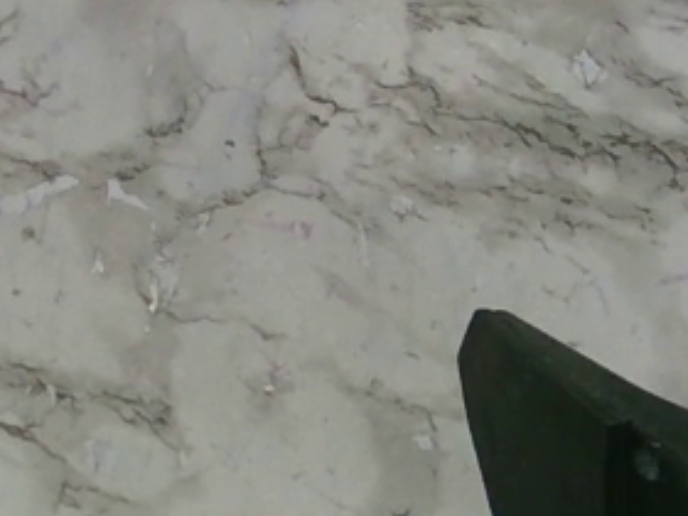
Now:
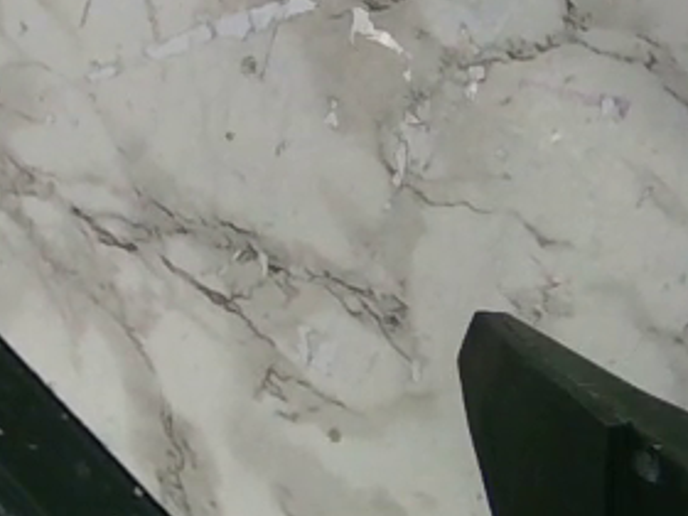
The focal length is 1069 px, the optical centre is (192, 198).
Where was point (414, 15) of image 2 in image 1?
[154, 181]
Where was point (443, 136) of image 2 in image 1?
[184, 268]
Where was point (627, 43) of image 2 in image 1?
[304, 184]
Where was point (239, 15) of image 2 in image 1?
[18, 195]
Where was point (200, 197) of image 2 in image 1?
out of view
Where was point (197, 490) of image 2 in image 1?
out of view
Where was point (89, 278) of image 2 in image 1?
out of view
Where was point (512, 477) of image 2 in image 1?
on the gripper
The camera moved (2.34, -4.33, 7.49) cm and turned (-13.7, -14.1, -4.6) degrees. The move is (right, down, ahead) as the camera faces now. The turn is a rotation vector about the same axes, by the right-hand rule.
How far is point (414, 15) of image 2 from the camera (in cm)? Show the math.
Match in image 1: (154, 181)
Lens distortion: small
Without the rotation = (154, 181) rotated by (13.7, 14.1, 4.6) degrees = (437, -77)
Parallax in y = -77 - 15 = -92 px
Pixels from centre = -77 - 198 = -275 px
Depth = (focal length * move down - pixels from centre * move ahead) / parallax = (1069 * (-4.33) - (-275) * 7.49) / (-92) = (-4628.77 - (-2059.75)) / (-92) = -2569.02 / (-92) = 27.9 cm
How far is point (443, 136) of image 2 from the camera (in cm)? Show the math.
Match in image 1: (184, 268)
Lens distortion: small
Without the rotation = (184, 268) rotated by (13.7, 14.1, 4.6) degrees = (459, 18)
Parallax in y = 18 - 136 = -118 px
Pixels from centre = 18 - 198 = -180 px
Depth = (focal length * move down - pixels from centre * move ahead) / parallax = (1069 * (-4.33) - (-180) * 7.49) / (-118) = (-4628.77 - (-1348.2)) / (-118) = -3280.57 / (-118) = 27.8 cm
